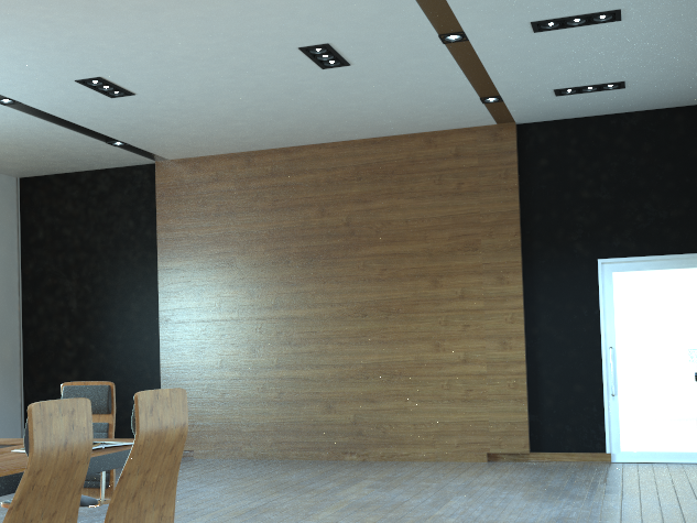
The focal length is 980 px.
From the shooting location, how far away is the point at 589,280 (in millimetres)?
10716

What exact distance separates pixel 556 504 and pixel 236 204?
567 centimetres

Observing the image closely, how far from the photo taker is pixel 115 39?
24.5 feet

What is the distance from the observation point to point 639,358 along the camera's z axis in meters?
10.5

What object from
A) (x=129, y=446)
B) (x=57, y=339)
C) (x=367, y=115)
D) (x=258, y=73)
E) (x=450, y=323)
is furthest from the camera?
(x=57, y=339)

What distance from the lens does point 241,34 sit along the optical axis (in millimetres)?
7532

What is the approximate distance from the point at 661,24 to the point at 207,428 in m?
6.83

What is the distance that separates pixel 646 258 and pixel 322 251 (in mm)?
3558

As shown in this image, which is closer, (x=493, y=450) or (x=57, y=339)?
(x=493, y=450)

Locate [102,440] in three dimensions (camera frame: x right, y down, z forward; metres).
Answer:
(-1.40, 1.02, 5.44)

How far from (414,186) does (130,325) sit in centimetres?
401

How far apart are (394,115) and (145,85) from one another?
2.80 metres

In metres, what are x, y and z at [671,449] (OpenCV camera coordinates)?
(3.35, 1.97, 10.38)

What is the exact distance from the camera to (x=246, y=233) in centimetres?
1176

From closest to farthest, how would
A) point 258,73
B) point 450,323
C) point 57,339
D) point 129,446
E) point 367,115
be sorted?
point 129,446 → point 258,73 → point 367,115 → point 450,323 → point 57,339

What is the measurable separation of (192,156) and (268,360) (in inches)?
106

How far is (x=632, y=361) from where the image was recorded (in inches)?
415

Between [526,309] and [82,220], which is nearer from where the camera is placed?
[526,309]

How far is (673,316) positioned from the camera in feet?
34.4

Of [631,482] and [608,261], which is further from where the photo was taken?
[608,261]

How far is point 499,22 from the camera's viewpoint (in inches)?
299

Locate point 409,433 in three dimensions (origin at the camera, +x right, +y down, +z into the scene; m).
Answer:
(0.68, 1.94, 11.02)

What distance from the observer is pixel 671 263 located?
10.5 metres
